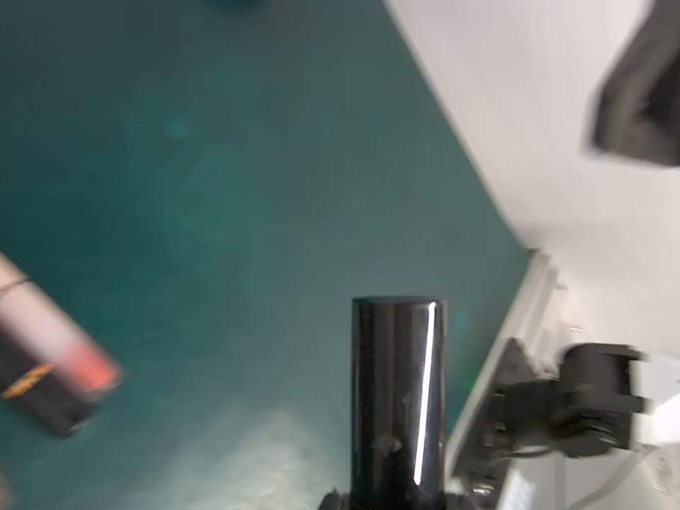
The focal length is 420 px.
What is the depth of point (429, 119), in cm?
55.0
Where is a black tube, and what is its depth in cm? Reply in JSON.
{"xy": [399, 422], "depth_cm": 7.9}
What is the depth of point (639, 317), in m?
0.661
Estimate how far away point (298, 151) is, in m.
0.372
